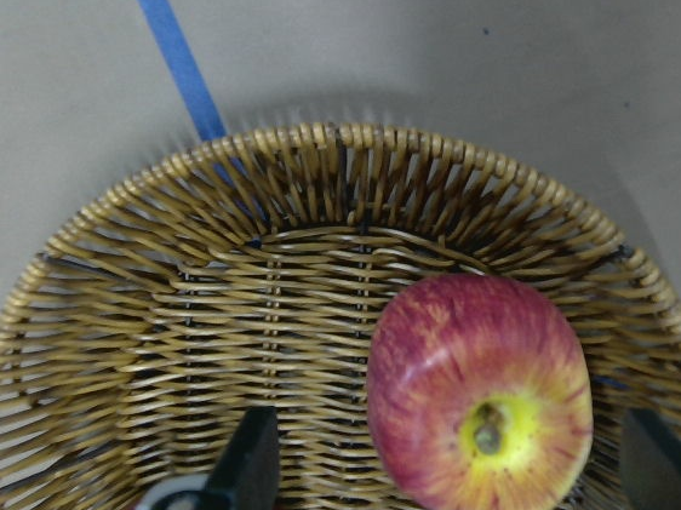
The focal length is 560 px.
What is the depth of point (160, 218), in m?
0.17
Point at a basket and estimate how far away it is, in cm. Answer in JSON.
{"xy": [222, 286], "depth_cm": 19.7}
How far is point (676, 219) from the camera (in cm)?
20.1
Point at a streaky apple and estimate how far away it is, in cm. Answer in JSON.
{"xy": [480, 399], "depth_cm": 14.4}
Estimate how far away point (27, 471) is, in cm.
19.7
